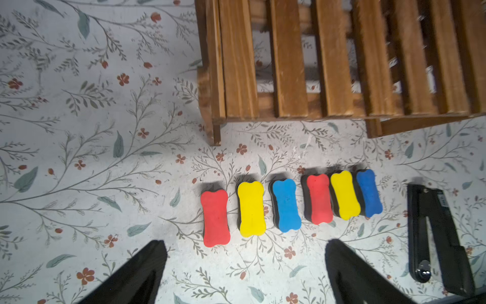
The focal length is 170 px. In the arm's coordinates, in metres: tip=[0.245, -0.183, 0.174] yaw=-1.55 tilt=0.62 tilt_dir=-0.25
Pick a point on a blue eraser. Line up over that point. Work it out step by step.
Blue eraser: pixel (287, 219)
Going straight down, the gripper lands at: (223, 205)
Offset right in the image: about 0.094 m
Offset up in the image: about -0.022 m
Image right, in the arm's axes = (cos(yaw), sin(yaw)) = (cos(-1.55), sin(-1.55)) = (0.021, -1.000)
Image up, in the arm's axes = (-sin(yaw), cos(yaw)) = (1.000, 0.021)
Move = offset right * image right + offset up * image up = 0.094 * (0.021, -1.000) + (-0.022) * (1.000, 0.021) = (-0.020, -0.094) m
New position = tip + move = (0.245, -0.183) + (-0.020, -0.094) = (0.225, -0.277) m
Length of the move = sqrt((-0.020)^2 + (-0.094)^2) = 0.096 m
Lined up before the move (within 0.02 m)? 0.096 >= 0.02, so no
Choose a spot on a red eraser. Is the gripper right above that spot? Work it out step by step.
Red eraser: pixel (213, 200)
Going straight down, the gripper lands at: (223, 205)
Offset right in the image: about -0.014 m
Offset up in the image: about 0.007 m
Image right, in the arm's axes = (cos(yaw), sin(yaw)) = (cos(-1.55), sin(-1.55)) = (0.021, -1.000)
Image up, in the arm's axes = (-sin(yaw), cos(yaw)) = (1.000, 0.021)
Move = offset right * image right + offset up * image up = -0.014 * (0.021, -1.000) + 0.007 * (1.000, 0.021) = (0.007, 0.014) m
New position = tip + move = (0.245, -0.183) + (0.007, 0.014) = (0.252, -0.169) m
Length of the move = sqrt(0.007^2 + 0.014^2) = 0.016 m
Lined up (within 0.02 m)? 0.016 < 0.02, so yes
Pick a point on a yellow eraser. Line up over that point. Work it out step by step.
Yellow eraser: pixel (252, 225)
Going straight down, the gripper lands at: (223, 205)
Offset right in the image: about 0.040 m
Offset up in the image: about -0.027 m
Image right, in the arm's axes = (cos(yaw), sin(yaw)) = (cos(-1.55), sin(-1.55)) = (0.021, -1.000)
Image up, in the arm's axes = (-sin(yaw), cos(yaw)) = (1.000, 0.021)
Move = offset right * image right + offset up * image up = 0.040 * (0.021, -1.000) + (-0.027) * (1.000, 0.021) = (-0.026, -0.041) m
New position = tip + move = (0.245, -0.183) + (-0.026, -0.041) = (0.219, -0.224) m
Length of the move = sqrt((-0.026)^2 + (-0.041)^2) = 0.049 m
Lined up before the move (within 0.02 m)? 0.049 >= 0.02, so no
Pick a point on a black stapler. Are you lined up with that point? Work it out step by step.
Black stapler: pixel (427, 203)
Going straight down, the gripper lands at: (223, 205)
Offset right in the image: about 0.343 m
Offset up in the image: about -0.008 m
Image right, in the arm's axes = (cos(yaw), sin(yaw)) = (cos(-1.55), sin(-1.55)) = (0.021, -1.000)
Image up, in the arm's axes = (-sin(yaw), cos(yaw)) = (1.000, 0.021)
Move = offset right * image right + offset up * image up = 0.343 * (0.021, -1.000) + (-0.008) * (1.000, 0.021) = (-0.001, -0.343) m
New position = tip + move = (0.245, -0.183) + (-0.001, -0.343) = (0.244, -0.526) m
Length of the move = sqrt((-0.001)^2 + (-0.343)^2) = 0.343 m
Lined up (within 0.02 m)? 0.343 >= 0.02, so no
